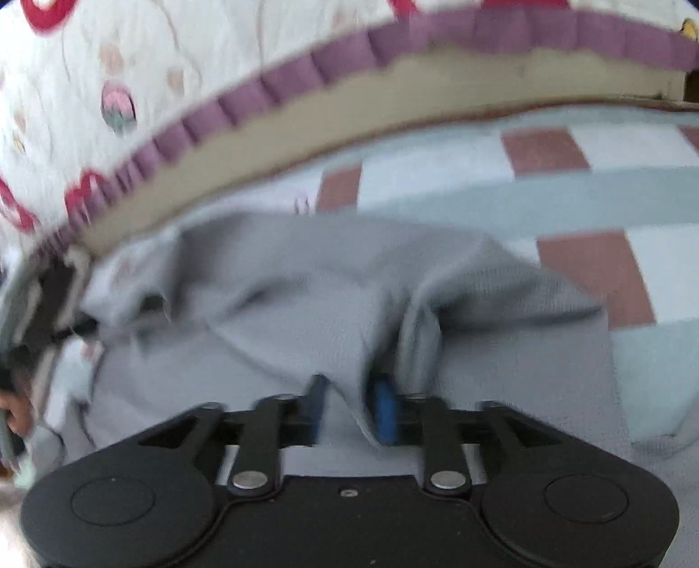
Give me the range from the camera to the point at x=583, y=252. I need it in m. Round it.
0.14 m
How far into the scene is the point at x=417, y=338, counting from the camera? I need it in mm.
136 mm
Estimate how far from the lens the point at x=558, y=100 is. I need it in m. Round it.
0.21 m
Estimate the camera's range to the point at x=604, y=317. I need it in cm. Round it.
11 cm
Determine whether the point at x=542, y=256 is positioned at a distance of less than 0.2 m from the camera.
yes
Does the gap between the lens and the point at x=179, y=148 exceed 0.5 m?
no
